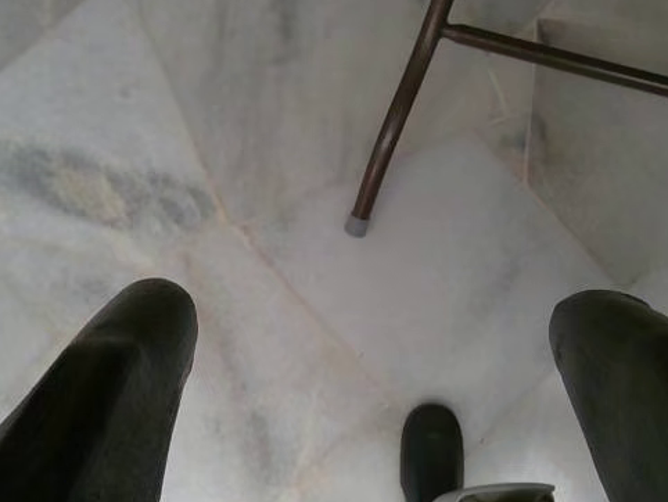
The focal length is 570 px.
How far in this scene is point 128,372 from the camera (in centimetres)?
7.2

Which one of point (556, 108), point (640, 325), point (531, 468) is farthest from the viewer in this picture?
point (556, 108)

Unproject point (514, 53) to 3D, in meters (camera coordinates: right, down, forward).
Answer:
(0.179, -0.195, 0.568)

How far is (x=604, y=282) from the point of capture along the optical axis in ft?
2.09

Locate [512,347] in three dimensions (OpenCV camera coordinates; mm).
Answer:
(200, 109, 631)

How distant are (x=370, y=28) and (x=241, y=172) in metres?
0.23

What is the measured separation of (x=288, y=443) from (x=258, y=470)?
0.05m

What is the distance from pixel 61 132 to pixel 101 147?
0.06 metres

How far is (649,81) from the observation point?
566 mm

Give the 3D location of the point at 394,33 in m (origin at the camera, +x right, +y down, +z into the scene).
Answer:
(0.072, -0.259, 0.692)

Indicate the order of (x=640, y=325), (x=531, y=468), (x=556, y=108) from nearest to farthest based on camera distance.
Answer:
(x=640, y=325) → (x=531, y=468) → (x=556, y=108)

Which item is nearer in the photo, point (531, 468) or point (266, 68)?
point (531, 468)

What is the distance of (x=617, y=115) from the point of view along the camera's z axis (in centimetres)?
66.6

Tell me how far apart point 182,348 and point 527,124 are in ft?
2.13

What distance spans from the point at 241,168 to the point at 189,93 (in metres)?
0.12

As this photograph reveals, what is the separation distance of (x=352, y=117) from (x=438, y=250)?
0.19 m

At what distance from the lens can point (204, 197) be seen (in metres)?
0.68

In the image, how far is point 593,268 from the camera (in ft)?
2.10

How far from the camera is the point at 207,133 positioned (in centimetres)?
69.0

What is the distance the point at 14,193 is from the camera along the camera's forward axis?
2.283 feet

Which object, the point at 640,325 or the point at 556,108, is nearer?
the point at 640,325

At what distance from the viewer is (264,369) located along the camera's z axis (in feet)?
2.11
